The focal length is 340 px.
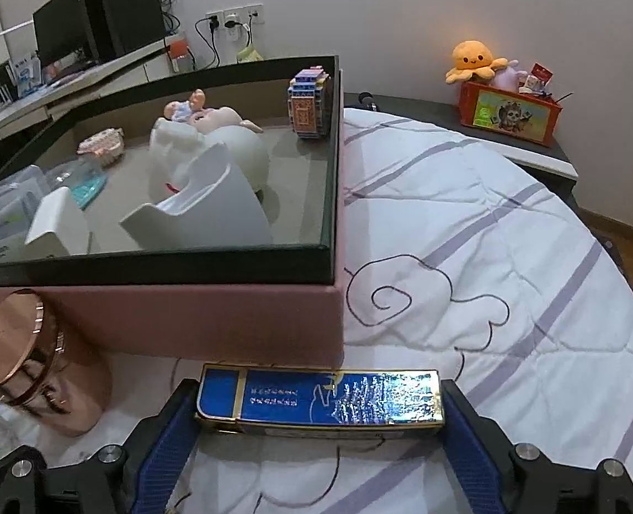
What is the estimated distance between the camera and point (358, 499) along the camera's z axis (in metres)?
0.09

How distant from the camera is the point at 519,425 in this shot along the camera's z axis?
9.6 centimetres

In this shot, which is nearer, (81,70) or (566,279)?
(566,279)

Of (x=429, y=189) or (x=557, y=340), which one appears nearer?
(x=557, y=340)

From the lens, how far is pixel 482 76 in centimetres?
84.8

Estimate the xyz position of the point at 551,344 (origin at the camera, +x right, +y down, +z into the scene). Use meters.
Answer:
(0.101, 0.034, 0.117)

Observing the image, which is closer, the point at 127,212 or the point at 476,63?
the point at 127,212

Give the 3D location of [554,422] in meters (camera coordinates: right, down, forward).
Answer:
(0.090, 0.059, 0.093)

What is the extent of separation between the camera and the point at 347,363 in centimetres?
12.2

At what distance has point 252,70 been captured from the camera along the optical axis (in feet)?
0.83

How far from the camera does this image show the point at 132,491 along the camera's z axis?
55 mm

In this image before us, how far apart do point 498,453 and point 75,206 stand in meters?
0.23

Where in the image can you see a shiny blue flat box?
[323,398]

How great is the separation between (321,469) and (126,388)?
8.7 cm

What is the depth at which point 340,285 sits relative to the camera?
0.09 m

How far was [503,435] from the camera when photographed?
72 mm

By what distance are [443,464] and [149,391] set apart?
114mm

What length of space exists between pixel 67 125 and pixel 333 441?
371mm
